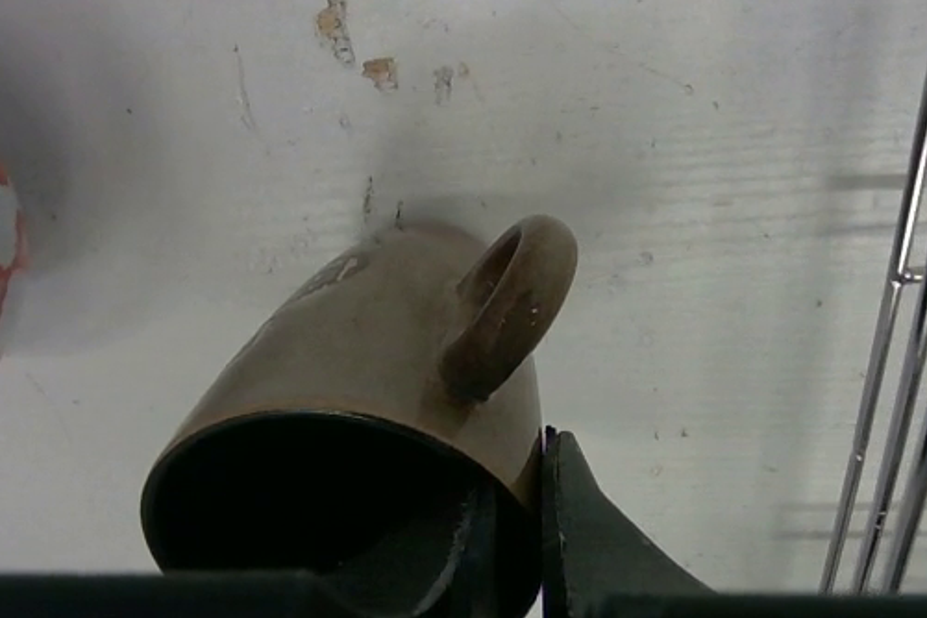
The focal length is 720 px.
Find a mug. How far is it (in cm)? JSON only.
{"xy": [385, 391], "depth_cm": 11.0}
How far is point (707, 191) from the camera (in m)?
0.174
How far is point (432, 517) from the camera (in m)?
0.106
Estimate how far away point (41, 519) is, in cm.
24.7
